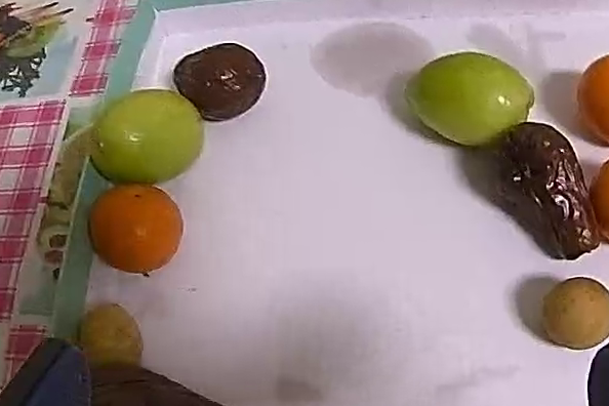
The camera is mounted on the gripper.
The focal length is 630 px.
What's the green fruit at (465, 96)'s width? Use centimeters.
Looks like 4.4 centimeters.
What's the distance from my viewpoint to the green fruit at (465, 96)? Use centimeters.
Its depth is about 24.6 centimeters.
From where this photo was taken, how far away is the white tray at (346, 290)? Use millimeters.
The white tray at (346, 290) sits about 234 millimeters away.
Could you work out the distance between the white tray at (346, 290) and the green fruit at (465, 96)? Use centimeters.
That's roughly 8.9 centimeters.
